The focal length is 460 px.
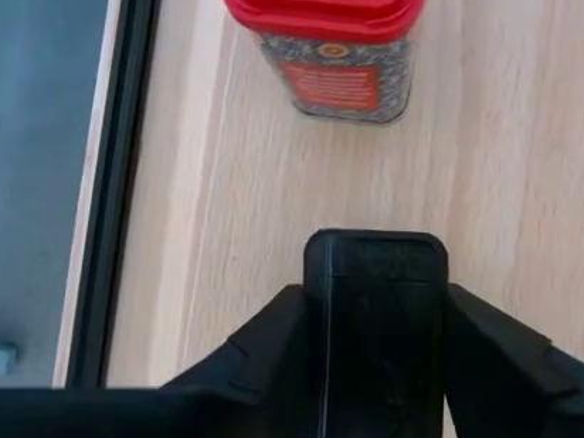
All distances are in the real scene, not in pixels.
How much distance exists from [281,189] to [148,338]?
0.226m

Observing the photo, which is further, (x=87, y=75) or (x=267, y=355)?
(x=87, y=75)

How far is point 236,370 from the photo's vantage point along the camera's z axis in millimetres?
66

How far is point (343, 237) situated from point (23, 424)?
0.227 feet

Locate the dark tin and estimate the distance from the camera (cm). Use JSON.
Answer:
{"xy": [376, 326], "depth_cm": 9.3}

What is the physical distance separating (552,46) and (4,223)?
1.404m

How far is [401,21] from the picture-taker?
0.099 meters

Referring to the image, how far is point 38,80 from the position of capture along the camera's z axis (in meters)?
1.286

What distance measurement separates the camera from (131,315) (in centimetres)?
35.9

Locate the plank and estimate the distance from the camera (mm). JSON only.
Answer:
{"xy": [574, 184], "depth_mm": 159}

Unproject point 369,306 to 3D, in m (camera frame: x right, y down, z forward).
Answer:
(0.016, 0.018, 0.093)

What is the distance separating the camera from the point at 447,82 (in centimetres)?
17.1

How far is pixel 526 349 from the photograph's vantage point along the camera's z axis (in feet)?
0.223

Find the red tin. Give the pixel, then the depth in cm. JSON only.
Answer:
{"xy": [326, 36], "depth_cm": 10.6}

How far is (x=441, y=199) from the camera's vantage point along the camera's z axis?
169mm

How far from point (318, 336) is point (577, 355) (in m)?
0.118

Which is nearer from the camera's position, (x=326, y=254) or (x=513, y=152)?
(x=326, y=254)

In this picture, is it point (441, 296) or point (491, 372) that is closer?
point (491, 372)

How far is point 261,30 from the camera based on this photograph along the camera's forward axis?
110 mm

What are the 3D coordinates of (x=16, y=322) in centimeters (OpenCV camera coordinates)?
(-72.0, 27.2, 123.8)
